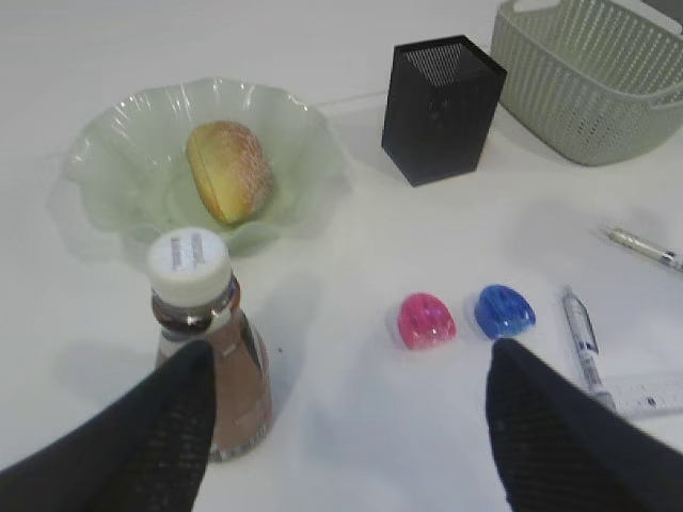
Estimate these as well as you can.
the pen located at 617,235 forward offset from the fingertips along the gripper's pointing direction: 33.3 cm
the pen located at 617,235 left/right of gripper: right
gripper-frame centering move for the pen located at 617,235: right by 23.6 cm, down by 9.0 cm
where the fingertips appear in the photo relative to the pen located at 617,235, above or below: below
